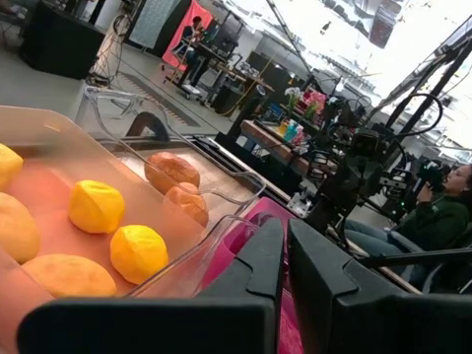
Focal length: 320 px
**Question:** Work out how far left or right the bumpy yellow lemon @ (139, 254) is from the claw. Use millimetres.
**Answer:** Best guess: 122 millimeters left.

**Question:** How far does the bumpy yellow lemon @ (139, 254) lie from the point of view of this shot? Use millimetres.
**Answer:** The camera is 299 millimeters from the bumpy yellow lemon @ (139, 254).

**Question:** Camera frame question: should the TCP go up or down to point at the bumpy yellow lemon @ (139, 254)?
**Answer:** Down.

